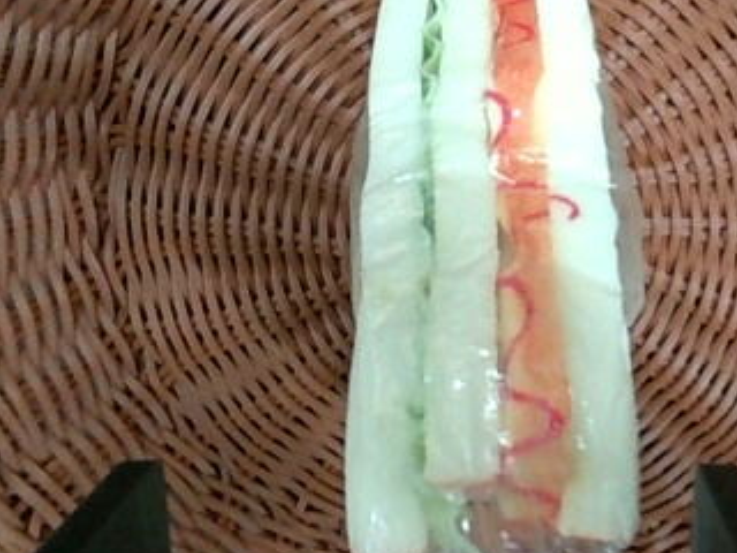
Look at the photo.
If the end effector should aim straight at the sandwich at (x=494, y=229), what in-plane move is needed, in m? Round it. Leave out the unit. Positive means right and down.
(0.01, -0.04)
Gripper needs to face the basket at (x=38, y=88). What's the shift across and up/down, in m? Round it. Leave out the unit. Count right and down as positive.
(-0.11, -0.07)
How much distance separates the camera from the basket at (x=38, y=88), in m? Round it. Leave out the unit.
0.23
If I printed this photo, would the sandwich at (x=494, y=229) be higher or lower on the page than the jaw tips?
higher
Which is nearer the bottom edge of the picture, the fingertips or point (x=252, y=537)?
point (x=252, y=537)
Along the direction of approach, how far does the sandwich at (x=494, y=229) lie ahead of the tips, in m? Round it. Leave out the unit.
0.01
